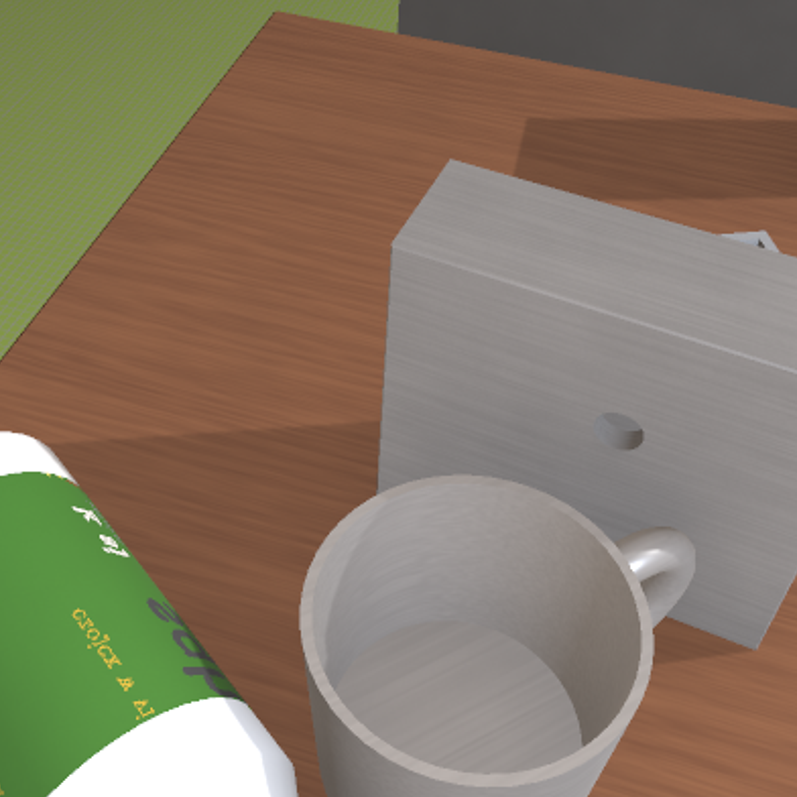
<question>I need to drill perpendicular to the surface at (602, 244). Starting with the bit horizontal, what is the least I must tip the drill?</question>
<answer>~90°</answer>
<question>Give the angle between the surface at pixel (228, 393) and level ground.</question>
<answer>~0°</answer>
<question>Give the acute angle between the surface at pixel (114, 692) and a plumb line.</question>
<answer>~81°</answer>
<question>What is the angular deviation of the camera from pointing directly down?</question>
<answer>~43°</answer>
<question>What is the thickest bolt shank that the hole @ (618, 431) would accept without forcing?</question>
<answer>~0.012 m</answer>
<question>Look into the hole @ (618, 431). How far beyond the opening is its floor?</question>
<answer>~0.007 m</answer>
